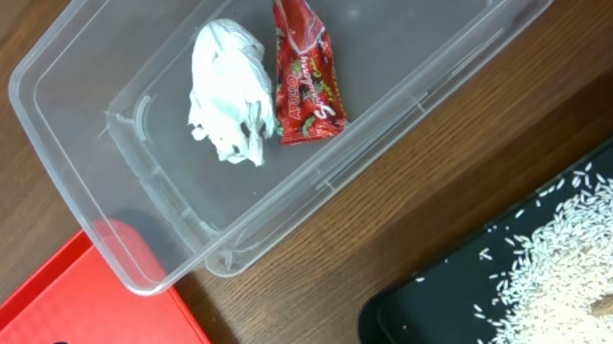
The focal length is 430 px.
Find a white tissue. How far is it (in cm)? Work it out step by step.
Location: (231, 92)
Edges: (229, 161), (237, 23)
Size in the image = √((237 − 229)² + (161 − 23)²) = 138 px
Actual size ≈ 10.1 cm
Distance from the camera = focal length × actual size / size in the image = 430 × 10.1 / 138 = 31.5 cm
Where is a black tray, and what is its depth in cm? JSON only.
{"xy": [420, 328], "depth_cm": 30.5}
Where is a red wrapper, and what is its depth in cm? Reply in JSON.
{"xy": [311, 112], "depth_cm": 31.1}
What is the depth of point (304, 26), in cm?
31.3
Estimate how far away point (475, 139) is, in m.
0.297
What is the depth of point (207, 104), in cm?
32.5
